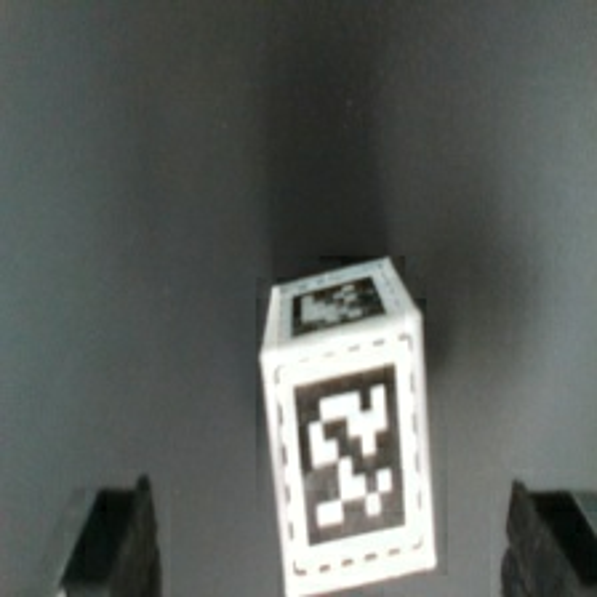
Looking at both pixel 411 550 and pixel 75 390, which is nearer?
pixel 411 550

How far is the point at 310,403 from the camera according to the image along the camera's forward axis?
8.1cm

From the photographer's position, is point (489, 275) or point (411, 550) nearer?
point (411, 550)

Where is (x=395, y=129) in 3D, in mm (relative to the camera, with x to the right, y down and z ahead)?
(23, -22, 102)

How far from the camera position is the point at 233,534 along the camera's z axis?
118mm

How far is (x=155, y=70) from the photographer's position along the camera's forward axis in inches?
3.96

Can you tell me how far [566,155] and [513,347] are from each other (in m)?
0.03

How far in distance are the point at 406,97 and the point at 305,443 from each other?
5.3 cm

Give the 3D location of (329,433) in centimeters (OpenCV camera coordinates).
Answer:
(0.5, 1.5, 8.1)

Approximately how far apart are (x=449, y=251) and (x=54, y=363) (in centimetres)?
10.4

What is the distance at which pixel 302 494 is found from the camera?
0.272ft

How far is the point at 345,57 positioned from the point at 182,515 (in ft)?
0.27

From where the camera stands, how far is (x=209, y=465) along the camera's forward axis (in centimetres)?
11.5

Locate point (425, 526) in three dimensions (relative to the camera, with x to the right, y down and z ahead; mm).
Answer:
(24, 26, 84)

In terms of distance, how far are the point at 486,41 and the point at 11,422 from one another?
0.437ft

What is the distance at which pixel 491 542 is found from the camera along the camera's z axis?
4.65 inches

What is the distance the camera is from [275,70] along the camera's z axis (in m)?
0.10

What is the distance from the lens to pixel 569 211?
0.344ft

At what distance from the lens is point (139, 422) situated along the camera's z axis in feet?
0.37
